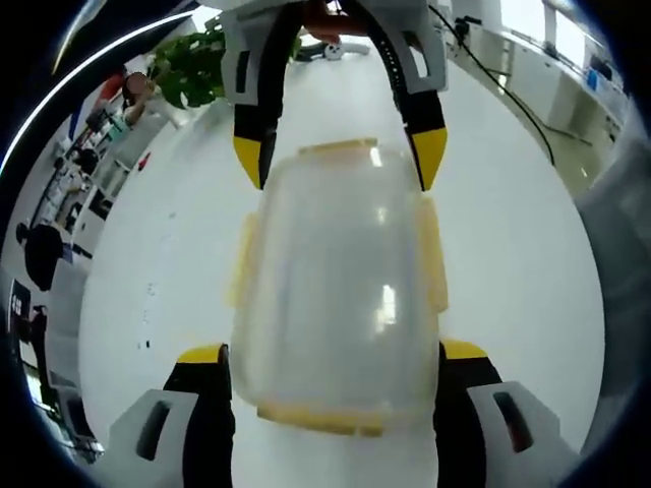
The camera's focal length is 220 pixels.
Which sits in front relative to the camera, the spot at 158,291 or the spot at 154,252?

the spot at 158,291

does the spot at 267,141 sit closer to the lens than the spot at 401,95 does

no

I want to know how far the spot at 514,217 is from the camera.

16.1 cm

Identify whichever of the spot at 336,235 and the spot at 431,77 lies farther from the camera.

the spot at 336,235

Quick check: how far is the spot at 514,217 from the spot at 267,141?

23.5 cm

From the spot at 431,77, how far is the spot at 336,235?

12.6 cm

